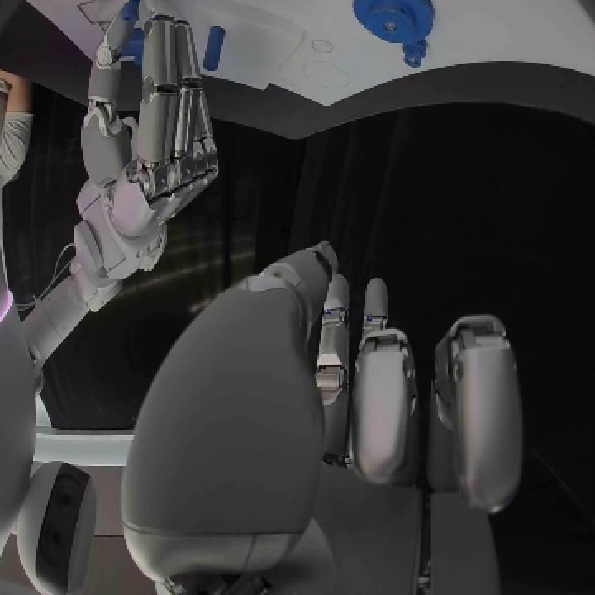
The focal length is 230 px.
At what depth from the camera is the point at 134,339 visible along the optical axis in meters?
1.039

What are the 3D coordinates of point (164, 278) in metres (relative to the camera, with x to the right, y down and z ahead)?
(-0.662, -0.091, 1.016)

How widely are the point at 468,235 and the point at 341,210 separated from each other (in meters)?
0.420

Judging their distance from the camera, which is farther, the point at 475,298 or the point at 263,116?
the point at 263,116

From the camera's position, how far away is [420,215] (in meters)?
0.446

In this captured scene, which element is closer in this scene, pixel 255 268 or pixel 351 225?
pixel 351 225

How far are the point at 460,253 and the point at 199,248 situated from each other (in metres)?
1.055

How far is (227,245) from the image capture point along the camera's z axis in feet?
3.625

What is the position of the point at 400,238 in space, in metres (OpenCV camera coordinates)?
(0.245, -0.118, 0.503)

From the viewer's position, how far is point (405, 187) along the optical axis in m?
0.475

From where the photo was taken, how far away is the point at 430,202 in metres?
0.418

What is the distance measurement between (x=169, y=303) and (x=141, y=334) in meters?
0.226

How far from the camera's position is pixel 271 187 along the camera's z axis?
107.7 cm

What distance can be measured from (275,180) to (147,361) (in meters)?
1.058

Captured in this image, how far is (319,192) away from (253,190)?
386 millimetres

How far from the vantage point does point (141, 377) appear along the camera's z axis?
3.701 feet

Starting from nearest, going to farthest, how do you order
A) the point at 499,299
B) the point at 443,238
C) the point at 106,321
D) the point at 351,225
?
the point at 499,299
the point at 443,238
the point at 351,225
the point at 106,321

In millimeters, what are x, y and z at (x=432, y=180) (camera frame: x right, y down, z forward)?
(280, -206, 407)

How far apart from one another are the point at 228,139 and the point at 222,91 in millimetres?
630

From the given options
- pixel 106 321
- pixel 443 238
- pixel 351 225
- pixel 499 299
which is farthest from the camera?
pixel 106 321

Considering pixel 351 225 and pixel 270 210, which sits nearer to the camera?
pixel 351 225

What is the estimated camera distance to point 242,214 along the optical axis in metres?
1.074

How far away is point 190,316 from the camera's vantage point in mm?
1139
